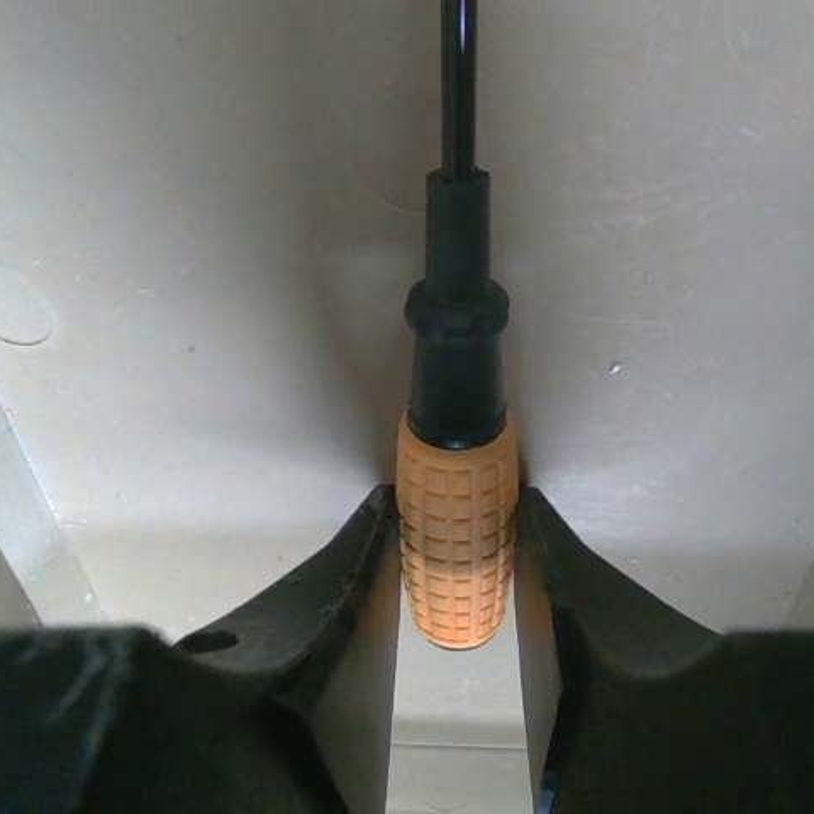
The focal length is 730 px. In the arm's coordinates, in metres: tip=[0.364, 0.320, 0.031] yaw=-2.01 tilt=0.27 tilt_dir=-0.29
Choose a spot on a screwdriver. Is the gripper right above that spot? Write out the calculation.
Screwdriver: pixel (458, 470)
Going straight down, the gripper lands at: (464, 497)
Error right in the picture ≈ 0.000 m
Error up in the picture ≈ 0.022 m
Picture right, in the arm's axes = (cos(yaw), sin(yaw)) = (cos(-2.01), sin(-2.01)) = (-0.425, -0.905)
Picture up, in the arm's axes = (-sin(yaw), cos(yaw)) = (0.905, -0.425)
Move = error right × picture right + error up × picture up = 0.000 × (-0.425, -0.905) + 0.022 × (0.905, -0.425) = (0.020, -0.009) m
Goal = tip + move = (0.364, 0.320) + (0.020, -0.009) = (0.384, 0.311) m
Distance to move = √(0.020² + (-0.009)²) = 0.022 m
Lined up (within 0.02 m)? 0.022 ≥ 0.02, so no
